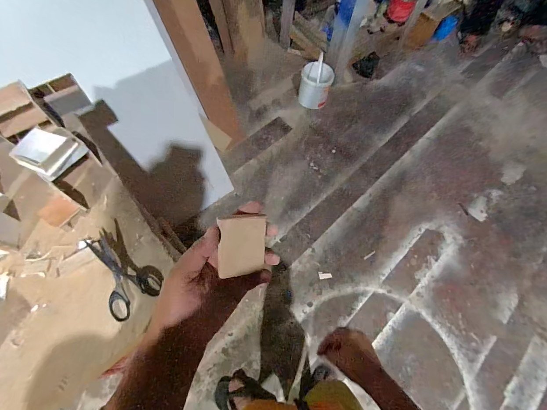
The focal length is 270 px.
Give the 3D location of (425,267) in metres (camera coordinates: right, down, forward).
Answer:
(0.704, 0.292, 1.241)

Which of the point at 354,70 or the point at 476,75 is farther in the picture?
the point at 476,75

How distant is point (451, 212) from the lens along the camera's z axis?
4.424ft

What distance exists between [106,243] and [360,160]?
1320 millimetres

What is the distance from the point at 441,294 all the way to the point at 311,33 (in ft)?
5.07

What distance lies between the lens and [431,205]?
4.482 ft

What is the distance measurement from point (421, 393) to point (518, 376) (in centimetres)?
41.0

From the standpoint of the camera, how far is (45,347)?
40.3cm

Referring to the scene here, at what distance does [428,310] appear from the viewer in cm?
117.9

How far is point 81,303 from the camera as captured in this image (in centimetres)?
43.0

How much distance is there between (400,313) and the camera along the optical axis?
1.17 m

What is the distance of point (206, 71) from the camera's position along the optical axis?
126.0 centimetres

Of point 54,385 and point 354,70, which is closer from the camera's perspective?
point 54,385

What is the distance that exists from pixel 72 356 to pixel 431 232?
55.65 inches

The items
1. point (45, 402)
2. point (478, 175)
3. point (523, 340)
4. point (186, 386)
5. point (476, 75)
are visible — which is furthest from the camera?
point (476, 75)

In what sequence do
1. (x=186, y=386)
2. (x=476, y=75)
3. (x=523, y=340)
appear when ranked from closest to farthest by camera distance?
(x=186, y=386), (x=523, y=340), (x=476, y=75)

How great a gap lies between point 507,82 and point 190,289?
2.65 metres

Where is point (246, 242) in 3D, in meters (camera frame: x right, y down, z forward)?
(-0.027, 0.038, 0.272)

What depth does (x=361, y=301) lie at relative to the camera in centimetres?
118.0

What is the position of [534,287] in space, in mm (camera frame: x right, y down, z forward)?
(1197, 378, 1231)

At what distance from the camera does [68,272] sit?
17.65 inches

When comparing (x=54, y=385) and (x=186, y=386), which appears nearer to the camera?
(x=186, y=386)

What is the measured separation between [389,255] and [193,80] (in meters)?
1.24
